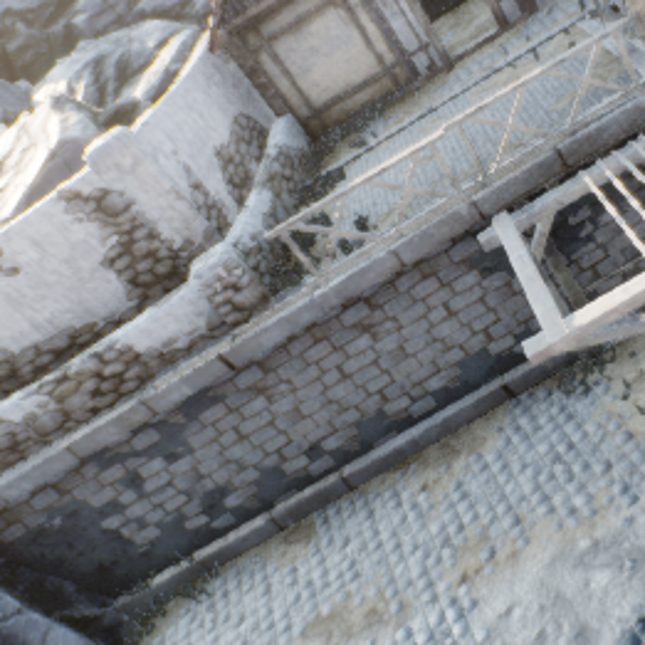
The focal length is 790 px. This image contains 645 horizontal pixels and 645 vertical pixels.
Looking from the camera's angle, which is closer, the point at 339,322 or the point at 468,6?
the point at 339,322

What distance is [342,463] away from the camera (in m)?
13.8

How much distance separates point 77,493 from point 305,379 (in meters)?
4.23

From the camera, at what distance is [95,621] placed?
1483 centimetres

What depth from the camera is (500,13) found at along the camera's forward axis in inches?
617

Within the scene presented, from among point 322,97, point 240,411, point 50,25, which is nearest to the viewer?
point 240,411

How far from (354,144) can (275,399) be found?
5.37m

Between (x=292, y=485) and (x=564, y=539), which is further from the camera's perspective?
(x=292, y=485)

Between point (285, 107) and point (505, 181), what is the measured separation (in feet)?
23.0

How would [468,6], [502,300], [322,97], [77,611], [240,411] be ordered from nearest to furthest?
[502,300], [240,411], [77,611], [322,97], [468,6]

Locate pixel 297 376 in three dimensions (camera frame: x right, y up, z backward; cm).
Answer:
(-28, -83, -1315)

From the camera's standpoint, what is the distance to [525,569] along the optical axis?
10434mm

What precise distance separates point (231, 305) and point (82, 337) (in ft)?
9.67

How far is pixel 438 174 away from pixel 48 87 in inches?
727

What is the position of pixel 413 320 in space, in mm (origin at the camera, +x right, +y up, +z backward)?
(1517, 63, -12578)

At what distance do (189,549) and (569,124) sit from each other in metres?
9.60

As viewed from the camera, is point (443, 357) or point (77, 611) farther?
point (77, 611)

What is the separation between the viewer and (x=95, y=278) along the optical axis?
13.5 metres

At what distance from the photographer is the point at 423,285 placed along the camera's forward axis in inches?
485

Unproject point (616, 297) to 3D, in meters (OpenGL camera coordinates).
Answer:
(3.30, 0.28, -8.39)

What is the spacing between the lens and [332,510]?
13.8 m

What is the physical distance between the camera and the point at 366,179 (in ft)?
37.0

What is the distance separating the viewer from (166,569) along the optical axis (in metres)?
14.9
